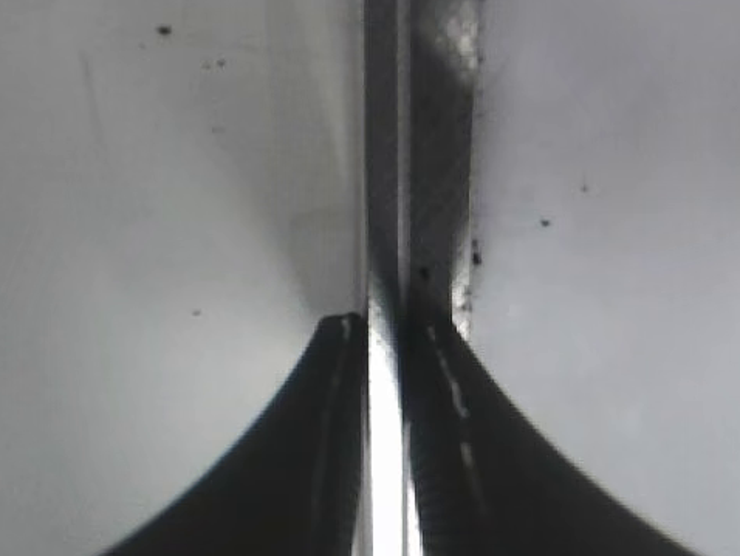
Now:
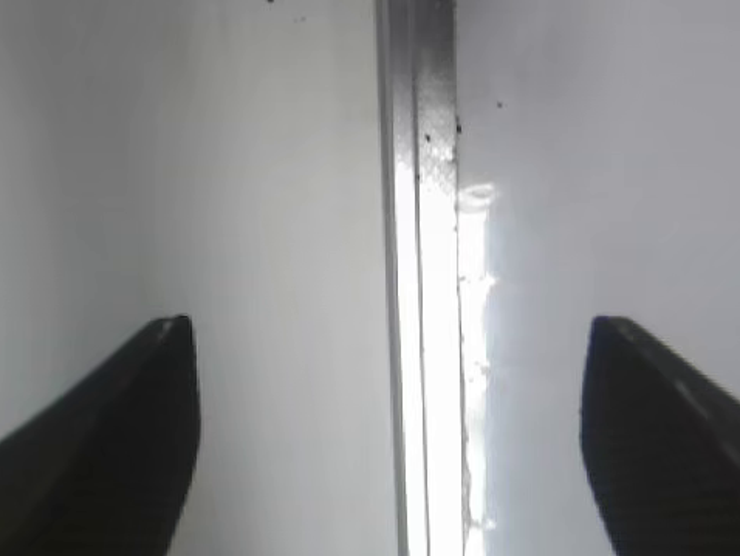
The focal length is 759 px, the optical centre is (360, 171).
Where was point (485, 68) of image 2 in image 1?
[525, 158]
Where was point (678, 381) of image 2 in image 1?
on the gripper
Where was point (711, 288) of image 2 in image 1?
out of view
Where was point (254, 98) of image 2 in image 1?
[135, 193]
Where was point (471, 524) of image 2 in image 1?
out of view
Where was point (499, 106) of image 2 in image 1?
[544, 216]
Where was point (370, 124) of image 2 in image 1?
[330, 236]
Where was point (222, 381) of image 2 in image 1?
out of view
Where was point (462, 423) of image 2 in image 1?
out of view
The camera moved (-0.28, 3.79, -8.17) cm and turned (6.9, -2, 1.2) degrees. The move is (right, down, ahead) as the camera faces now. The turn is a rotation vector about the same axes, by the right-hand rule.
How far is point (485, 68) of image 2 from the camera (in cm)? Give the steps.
Match in image 1: (525, 158)
Lens distortion: small
Without the rotation = (525, 158) rotated by (-6.9, 2, -1.2) degrees = (555, 246)
Disparity in y = 246 − 68 = 178 px
Pixels from centre = 246 − 171 = 75 px
Depth = (focal length × move down − pixels from centre × move ahead) ÷ disparity = (759 × 3.79 − 75 × (-8.17)) ÷ 178 = (2876.61 − (-612.75)) ÷ 178 = 3489.36 ÷ 178 = 19.6 cm
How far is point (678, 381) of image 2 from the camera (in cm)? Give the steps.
Match in image 1: it moves with the camera, so can't triangulate
Depth by eye ≈ 9.4 cm
